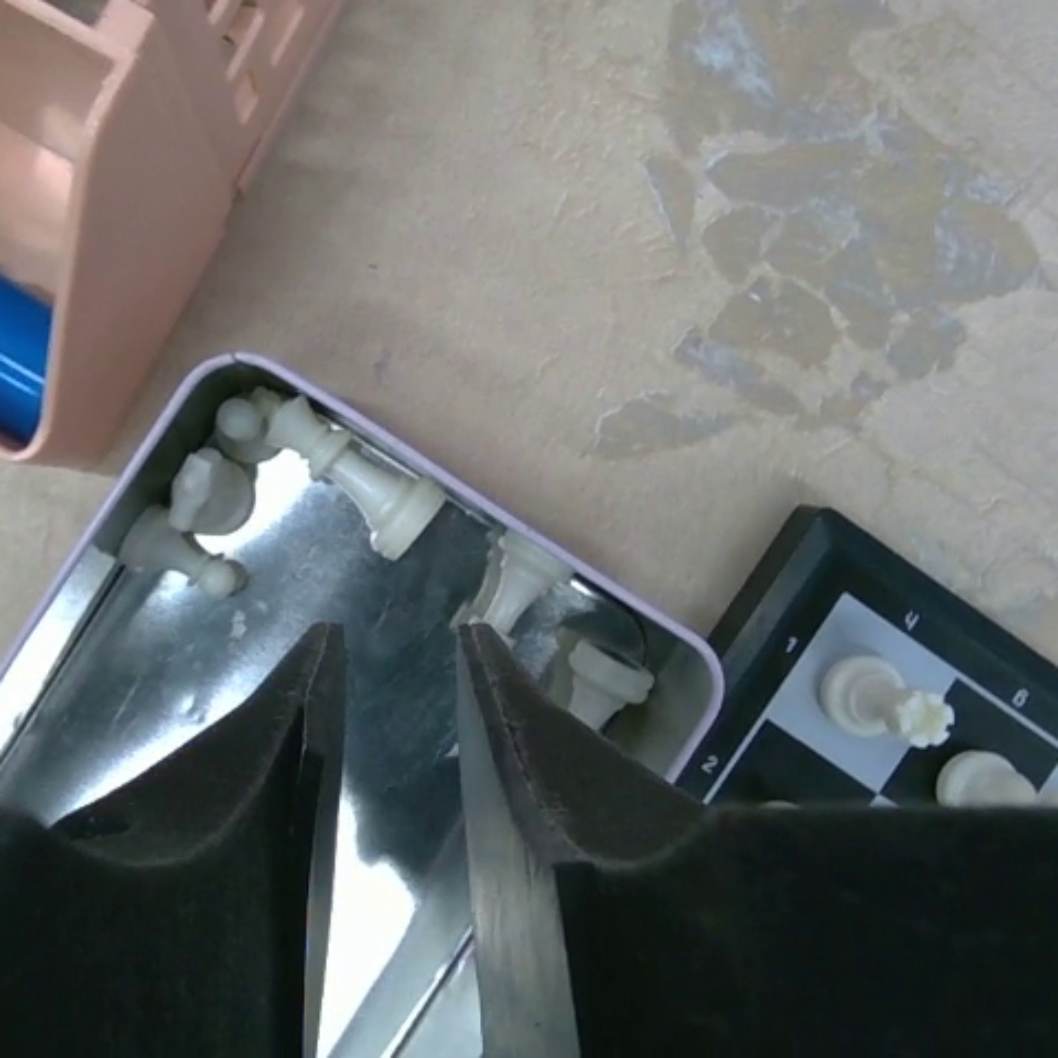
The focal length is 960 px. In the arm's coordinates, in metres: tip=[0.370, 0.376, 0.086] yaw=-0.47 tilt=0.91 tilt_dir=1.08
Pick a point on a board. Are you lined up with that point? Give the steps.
Board: pixel (836, 600)
Where the gripper would land, going straight down: (393, 613)
Offset right in the image ≈ 0.098 m
Offset up in the image ≈ 0.004 m
Image right, in the arm's axes = (cos(yaw), sin(yaw)) = (cos(-0.47), sin(-0.47)) = (0.892, -0.453)
Image up, in the arm's axes = (-sin(yaw), cos(yaw)) = (0.453, 0.892)
Move = offset right × image right + offset up × image up = 0.098 × (0.892, -0.453) + 0.004 × (0.453, 0.892) = (0.089, -0.041) m
Target = tip + move = (0.370, 0.376) + (0.089, -0.041) = (0.459, 0.335) m
Distance to move = √(0.089² + (-0.041)²) = 0.098 m
Lined up (within 0.02 m)? 0.098 ≥ 0.02, so no
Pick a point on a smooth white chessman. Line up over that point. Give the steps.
Smooth white chessman: pixel (869, 704)
Where the gripper would land, going straight down: (393, 613)
Offset right in the image ≈ 0.101 m
Offset up in the image ≈ -0.018 m
Image right, in the arm's axes = (cos(yaw), sin(yaw)) = (cos(-0.47), sin(-0.47)) = (0.892, -0.453)
Image up, in the arm's axes = (-sin(yaw), cos(yaw)) = (0.453, 0.892)
Move = offset right × image right + offset up × image up = 0.101 × (0.892, -0.453) + (-0.018) × (0.453, 0.892) = (0.082, -0.062) m
Target = tip + move = (0.370, 0.376) + (0.082, -0.062) = (0.452, 0.314) m
Distance to move = √(0.082² + (-0.062)²) = 0.103 m
Lined up before the move (within 0.02 m)? 0.103 ≥ 0.02, so no
